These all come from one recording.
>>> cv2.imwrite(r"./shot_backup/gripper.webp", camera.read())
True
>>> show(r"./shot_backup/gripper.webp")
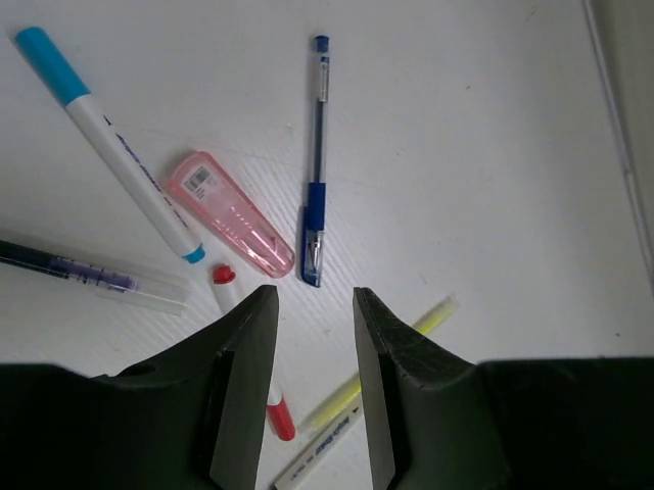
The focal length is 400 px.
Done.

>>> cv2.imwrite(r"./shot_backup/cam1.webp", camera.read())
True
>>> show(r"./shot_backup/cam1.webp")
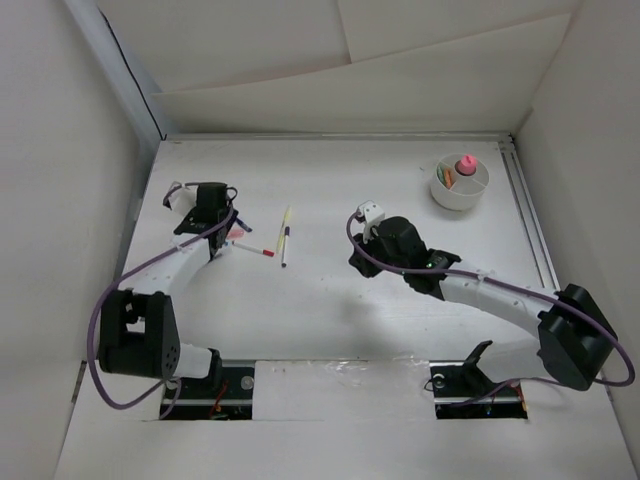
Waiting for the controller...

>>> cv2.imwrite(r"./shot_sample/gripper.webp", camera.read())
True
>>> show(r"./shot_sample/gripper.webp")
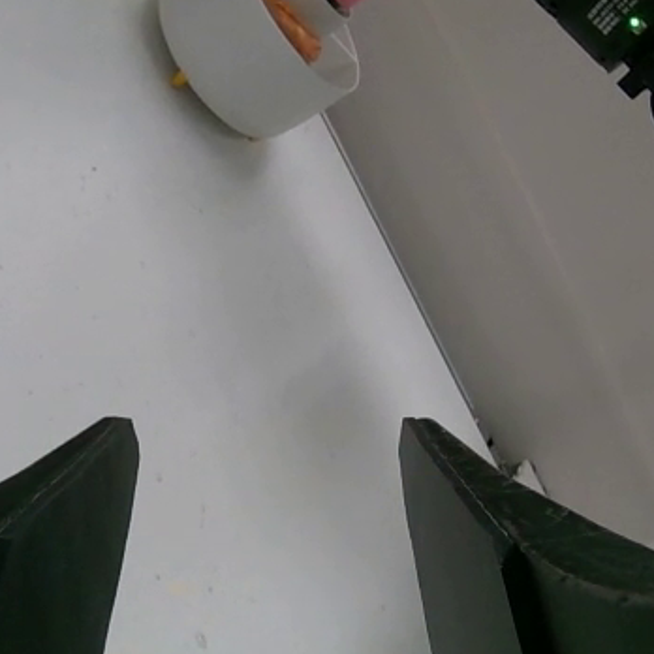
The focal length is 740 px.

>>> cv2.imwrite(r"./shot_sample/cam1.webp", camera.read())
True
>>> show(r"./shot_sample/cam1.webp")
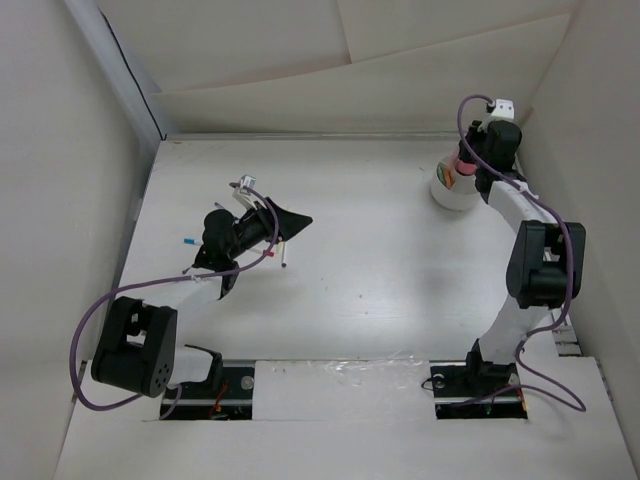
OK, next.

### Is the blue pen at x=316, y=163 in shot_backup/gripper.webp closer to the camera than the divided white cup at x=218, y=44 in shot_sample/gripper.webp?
yes

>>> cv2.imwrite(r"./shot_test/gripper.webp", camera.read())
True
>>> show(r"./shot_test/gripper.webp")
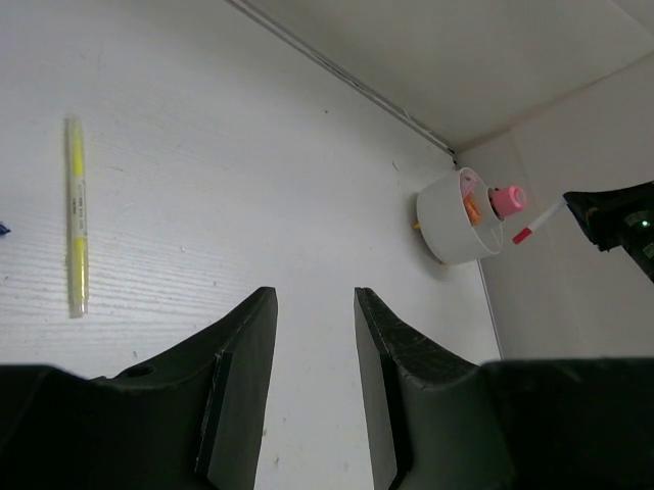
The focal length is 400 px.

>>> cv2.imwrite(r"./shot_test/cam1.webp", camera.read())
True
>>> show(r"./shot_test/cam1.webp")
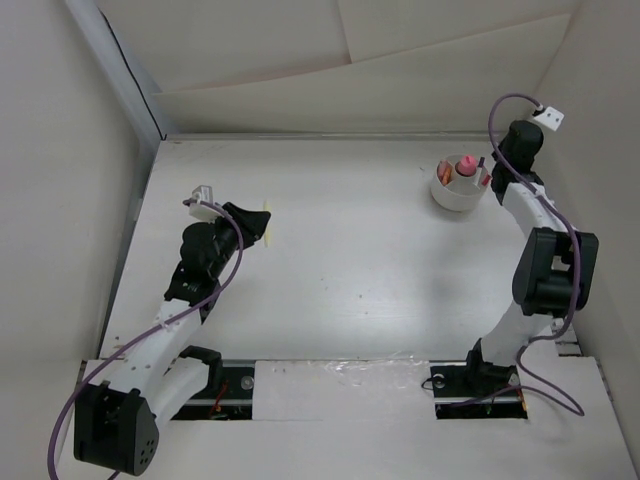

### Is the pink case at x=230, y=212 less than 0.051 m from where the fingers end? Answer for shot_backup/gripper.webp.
no

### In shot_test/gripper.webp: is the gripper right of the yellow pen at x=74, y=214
yes

